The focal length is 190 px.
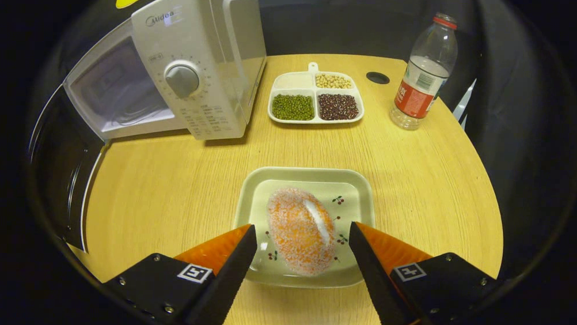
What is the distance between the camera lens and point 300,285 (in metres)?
0.156

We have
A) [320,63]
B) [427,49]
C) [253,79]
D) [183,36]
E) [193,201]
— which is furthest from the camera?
[320,63]

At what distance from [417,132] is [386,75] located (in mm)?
194

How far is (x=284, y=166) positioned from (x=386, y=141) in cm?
15.9

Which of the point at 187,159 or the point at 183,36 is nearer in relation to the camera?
the point at 183,36

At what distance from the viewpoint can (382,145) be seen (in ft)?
0.808

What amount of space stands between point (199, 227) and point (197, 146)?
0.489ft

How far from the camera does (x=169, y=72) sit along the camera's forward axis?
13.8 centimetres

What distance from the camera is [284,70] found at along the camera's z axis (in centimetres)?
37.0

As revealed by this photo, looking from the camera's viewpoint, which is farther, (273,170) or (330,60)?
(330,60)

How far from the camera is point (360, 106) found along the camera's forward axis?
0.890 feet

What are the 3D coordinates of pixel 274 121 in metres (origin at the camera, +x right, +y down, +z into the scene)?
(-0.023, -0.076, 0.294)

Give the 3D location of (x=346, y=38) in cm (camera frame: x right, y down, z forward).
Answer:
(16.5, -40.9, 40.1)

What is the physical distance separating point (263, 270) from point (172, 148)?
0.859 feet

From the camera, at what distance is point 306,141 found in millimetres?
265

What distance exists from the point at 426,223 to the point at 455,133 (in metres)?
0.220

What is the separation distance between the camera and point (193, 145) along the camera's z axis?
27.8cm

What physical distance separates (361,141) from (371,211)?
121mm

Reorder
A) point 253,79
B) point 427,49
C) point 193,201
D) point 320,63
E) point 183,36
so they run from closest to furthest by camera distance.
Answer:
point 183,36, point 427,49, point 193,201, point 253,79, point 320,63

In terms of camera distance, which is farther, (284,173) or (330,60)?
(330,60)

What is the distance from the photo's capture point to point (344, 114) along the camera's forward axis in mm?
273

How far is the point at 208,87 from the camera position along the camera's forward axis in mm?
171

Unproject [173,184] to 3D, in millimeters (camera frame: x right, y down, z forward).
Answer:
(-179, 42, 242)
